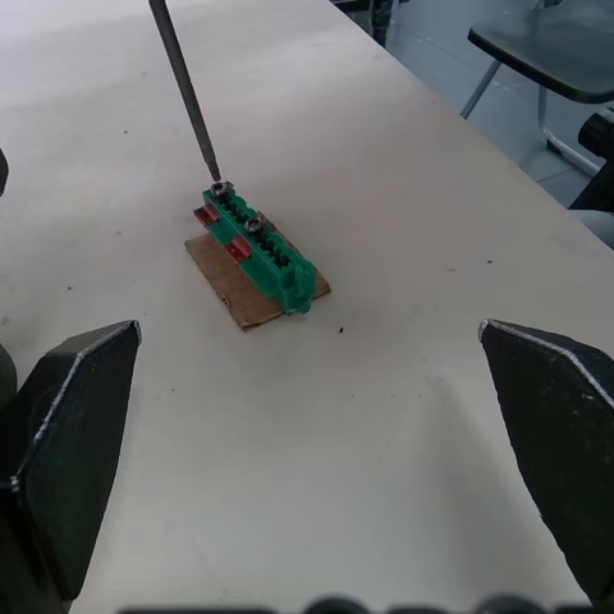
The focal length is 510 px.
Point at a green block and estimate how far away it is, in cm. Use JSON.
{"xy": [279, 271], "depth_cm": 12.7}
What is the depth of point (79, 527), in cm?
7.0
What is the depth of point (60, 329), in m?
0.139
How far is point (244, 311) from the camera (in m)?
0.135
